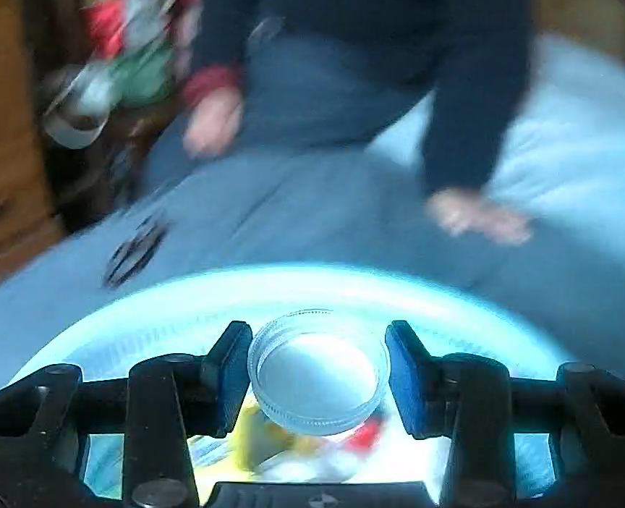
real distance the spot at pixel x=60, y=114 to the spot at pixel x=76, y=161: 6.5 in
distance between the spot at pixel x=426, y=159 and the spot at pixel x=604, y=58: 18.5 in
depth of the spot at pixel x=325, y=203: 29.8 in
camera depth of the spot at pixel x=353, y=294: 16.2 in
Euclidean the spot at pixel x=325, y=203–the spot at pixel x=353, y=294: 14.2 in
